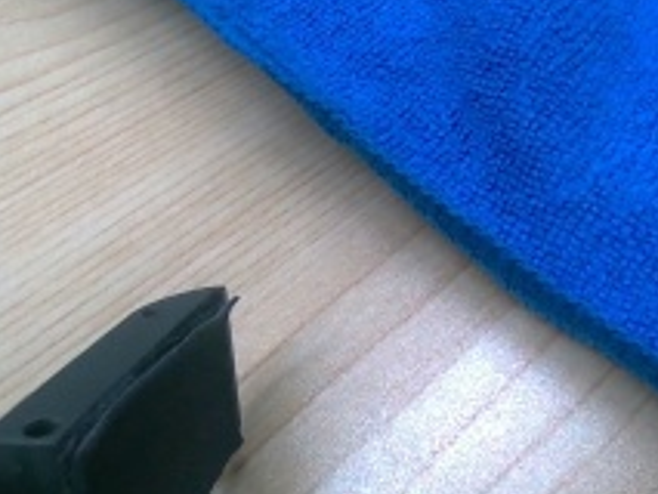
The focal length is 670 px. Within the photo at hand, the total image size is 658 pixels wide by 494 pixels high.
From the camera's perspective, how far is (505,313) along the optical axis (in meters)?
0.11

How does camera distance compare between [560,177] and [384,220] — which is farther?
[384,220]

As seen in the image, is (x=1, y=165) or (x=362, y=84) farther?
(x=1, y=165)

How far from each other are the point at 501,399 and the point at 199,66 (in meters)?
0.09

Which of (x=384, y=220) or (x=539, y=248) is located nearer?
(x=539, y=248)

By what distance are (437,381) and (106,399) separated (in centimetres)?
5.2

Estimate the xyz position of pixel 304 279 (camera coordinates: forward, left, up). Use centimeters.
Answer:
(11.7, 0.4, -0.6)

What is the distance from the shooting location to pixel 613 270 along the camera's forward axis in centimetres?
9.0

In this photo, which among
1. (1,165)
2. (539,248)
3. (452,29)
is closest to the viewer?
(539,248)

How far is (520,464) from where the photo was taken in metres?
0.09

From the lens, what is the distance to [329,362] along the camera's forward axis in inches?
4.28

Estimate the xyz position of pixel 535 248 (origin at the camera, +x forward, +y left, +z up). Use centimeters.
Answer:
(9.6, -3.1, 0.0)

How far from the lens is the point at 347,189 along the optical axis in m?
0.12

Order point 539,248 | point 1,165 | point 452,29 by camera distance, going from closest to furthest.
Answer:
point 539,248
point 452,29
point 1,165

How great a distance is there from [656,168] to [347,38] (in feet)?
0.19

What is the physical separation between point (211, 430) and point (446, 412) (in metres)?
0.04

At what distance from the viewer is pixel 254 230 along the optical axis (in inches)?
4.87

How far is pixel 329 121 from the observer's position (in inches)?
4.68

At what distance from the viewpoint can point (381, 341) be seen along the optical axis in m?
0.11

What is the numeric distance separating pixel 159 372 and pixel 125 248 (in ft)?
0.19

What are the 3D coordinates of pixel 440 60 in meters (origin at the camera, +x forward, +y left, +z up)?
(0.113, -0.019, 0.031)

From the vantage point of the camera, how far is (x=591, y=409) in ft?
0.31

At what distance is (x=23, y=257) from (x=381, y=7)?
0.256ft
